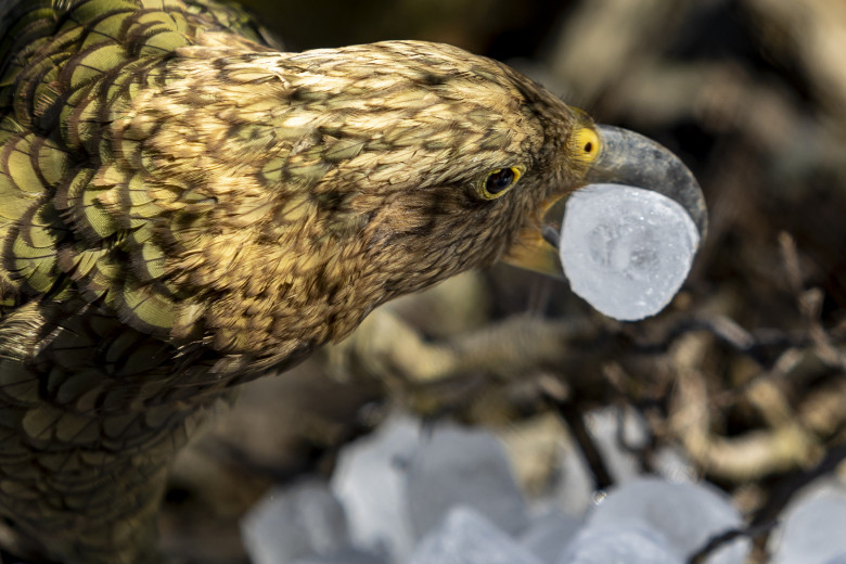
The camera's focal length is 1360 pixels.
Q1. distance from camera to the white ice cube at pixel 379,487? In mm, please.
A1. roughly 424 millimetres

